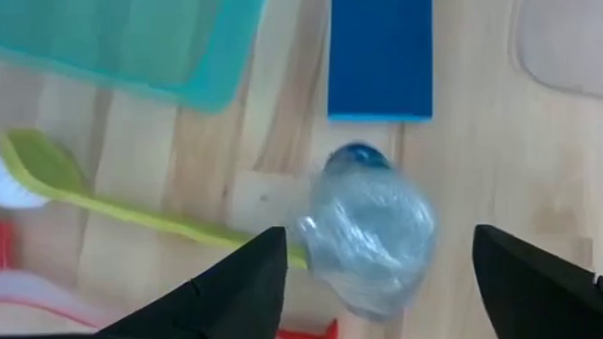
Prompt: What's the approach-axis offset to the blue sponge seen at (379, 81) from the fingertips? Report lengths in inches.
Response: 6.2 in

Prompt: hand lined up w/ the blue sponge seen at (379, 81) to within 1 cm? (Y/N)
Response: N

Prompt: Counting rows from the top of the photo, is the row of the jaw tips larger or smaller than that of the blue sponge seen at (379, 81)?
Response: larger

